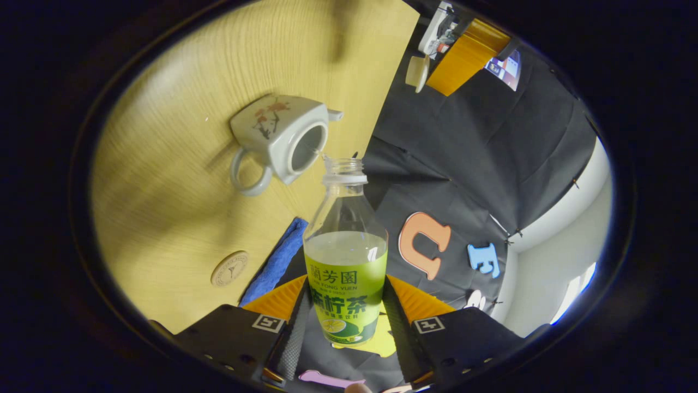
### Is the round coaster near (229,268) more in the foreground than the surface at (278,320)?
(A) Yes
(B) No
(B)

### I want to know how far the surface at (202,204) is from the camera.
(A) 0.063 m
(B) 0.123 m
(B)

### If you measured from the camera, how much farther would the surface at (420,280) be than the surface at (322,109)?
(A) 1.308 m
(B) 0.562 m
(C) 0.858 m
(B)

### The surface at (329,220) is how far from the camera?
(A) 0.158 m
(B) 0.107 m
(B)

